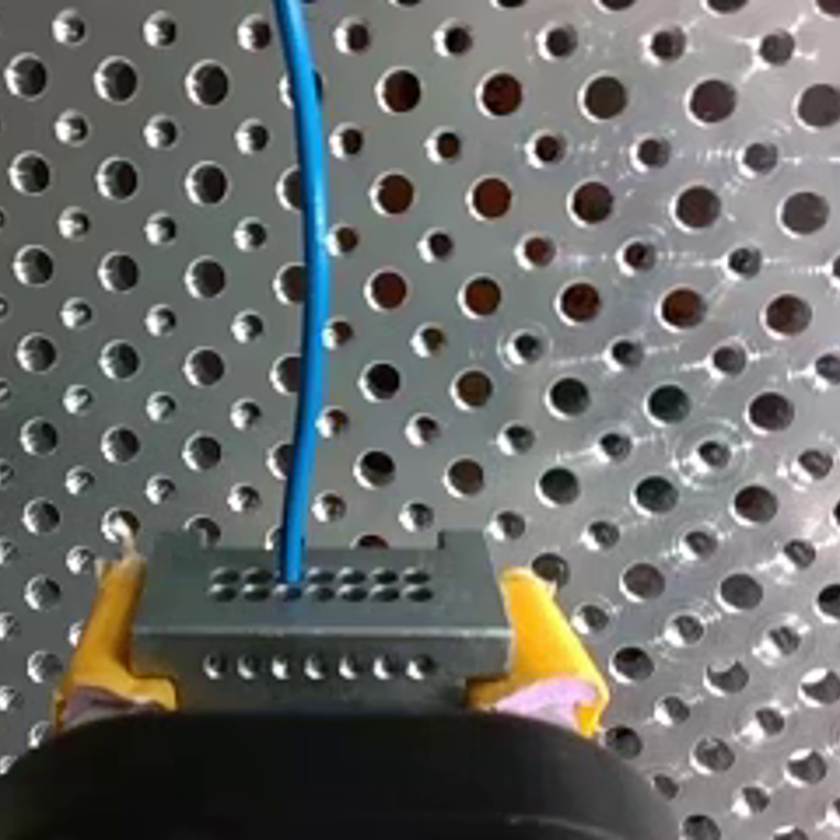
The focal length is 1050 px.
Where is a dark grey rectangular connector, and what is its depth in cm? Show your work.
Position in the image: (365, 638)
Opposite edges: (138, 621), (505, 621)
Size in pixels = 505 − 138 = 367 px
Real size ≈ 4.3 cm
Depth = focal length × real size ÷ size in pixels = 1050 × 4.3 ÷ 367 = 12.3 cm
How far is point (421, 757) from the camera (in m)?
0.090
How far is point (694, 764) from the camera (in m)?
0.243
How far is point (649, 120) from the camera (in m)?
0.208
